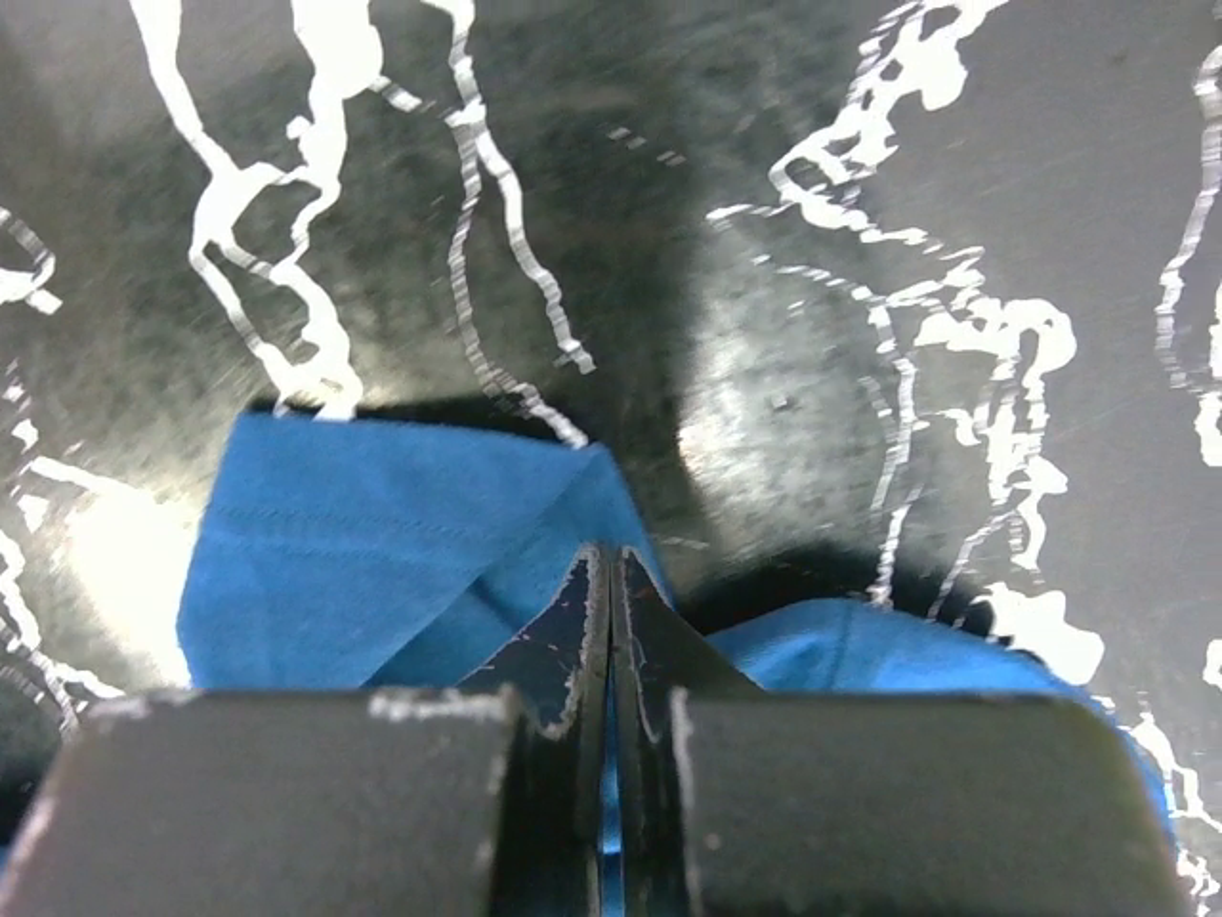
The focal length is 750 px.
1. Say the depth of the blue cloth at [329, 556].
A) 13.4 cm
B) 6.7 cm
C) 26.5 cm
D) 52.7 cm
A) 13.4 cm
